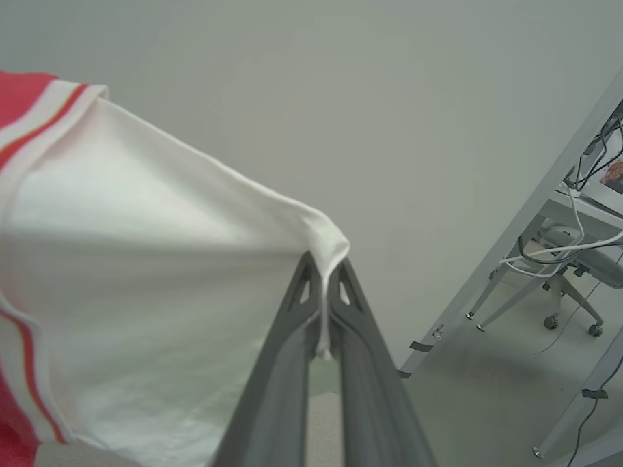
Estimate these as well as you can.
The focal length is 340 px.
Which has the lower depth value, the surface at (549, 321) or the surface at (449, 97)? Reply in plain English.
The nearer one is the surface at (449, 97).
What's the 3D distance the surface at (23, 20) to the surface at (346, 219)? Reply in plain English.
Close to 22.1 in.
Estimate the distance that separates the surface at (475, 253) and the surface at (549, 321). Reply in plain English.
About 67.2 in apart.
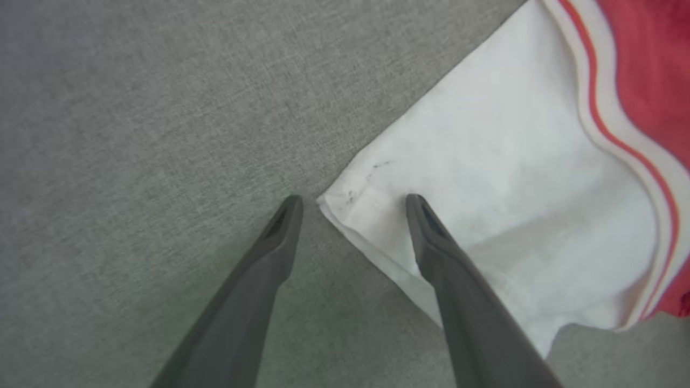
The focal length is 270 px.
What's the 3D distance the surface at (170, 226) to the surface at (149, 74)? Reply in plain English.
Close to 2.2 in.
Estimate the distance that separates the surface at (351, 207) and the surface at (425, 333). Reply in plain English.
About 2.4 in apart.
